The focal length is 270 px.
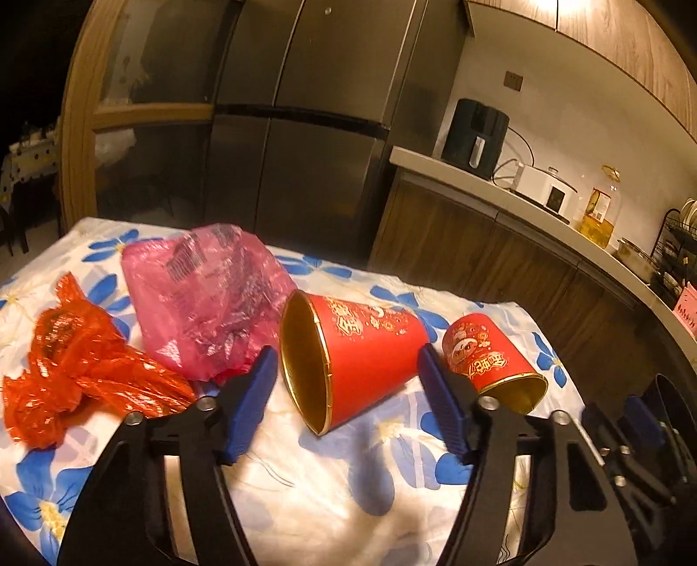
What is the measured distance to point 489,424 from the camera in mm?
63

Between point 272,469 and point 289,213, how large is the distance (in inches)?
29.95

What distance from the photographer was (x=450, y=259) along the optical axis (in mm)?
747

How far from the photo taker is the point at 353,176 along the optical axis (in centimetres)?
65.8

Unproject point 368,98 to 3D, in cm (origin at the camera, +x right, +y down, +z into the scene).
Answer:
(5.4, -46.1, 54.8)

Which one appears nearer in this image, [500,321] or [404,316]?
[404,316]

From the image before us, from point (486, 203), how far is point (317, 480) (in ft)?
2.393

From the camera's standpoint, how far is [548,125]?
2.593 ft

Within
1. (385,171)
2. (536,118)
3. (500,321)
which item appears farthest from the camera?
(536,118)

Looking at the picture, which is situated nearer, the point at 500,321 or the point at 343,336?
the point at 343,336

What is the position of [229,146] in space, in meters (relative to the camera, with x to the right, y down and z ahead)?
(-0.423, -0.498, 0.815)

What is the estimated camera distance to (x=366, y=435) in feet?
0.483

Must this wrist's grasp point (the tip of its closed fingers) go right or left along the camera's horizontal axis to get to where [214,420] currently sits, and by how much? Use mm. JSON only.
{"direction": "left", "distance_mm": 40}

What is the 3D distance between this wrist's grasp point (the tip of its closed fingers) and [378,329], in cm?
3.1

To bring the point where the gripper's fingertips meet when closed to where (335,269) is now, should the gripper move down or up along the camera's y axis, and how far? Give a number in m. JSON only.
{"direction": "up", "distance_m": 0.054}

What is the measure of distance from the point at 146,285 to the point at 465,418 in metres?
0.157

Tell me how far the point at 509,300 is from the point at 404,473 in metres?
0.727

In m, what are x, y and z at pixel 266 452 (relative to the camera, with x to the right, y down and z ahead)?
(-0.044, 0.092, 0.122)

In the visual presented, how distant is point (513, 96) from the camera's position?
820mm

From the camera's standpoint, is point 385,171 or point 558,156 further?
point 558,156

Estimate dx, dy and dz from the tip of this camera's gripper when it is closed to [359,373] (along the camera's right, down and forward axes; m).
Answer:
(0.007, 0.011, 0.003)

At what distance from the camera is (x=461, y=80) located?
900 mm

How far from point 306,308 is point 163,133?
42.97 inches

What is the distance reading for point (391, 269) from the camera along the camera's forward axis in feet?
2.808

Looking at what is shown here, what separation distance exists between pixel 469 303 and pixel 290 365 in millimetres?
301

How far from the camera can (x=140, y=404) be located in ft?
0.325

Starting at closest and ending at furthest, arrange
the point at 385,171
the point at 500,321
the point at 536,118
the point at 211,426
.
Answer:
the point at 211,426 < the point at 500,321 < the point at 385,171 < the point at 536,118
